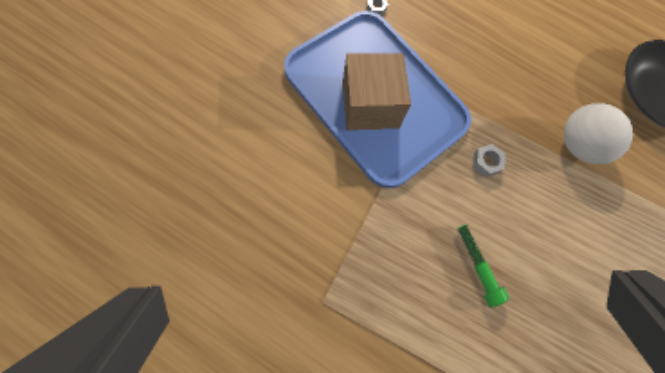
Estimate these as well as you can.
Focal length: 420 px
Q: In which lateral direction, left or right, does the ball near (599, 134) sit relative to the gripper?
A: I'm going with right.
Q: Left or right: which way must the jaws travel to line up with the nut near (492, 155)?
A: Easy: right.
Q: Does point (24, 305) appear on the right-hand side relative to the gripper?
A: No.
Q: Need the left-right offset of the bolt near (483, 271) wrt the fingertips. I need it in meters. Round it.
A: Close to 0.09 m right.
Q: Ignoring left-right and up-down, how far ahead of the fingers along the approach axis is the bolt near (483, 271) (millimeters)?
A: 212 mm from the fingertips.
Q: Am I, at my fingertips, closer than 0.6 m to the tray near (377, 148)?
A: Yes.
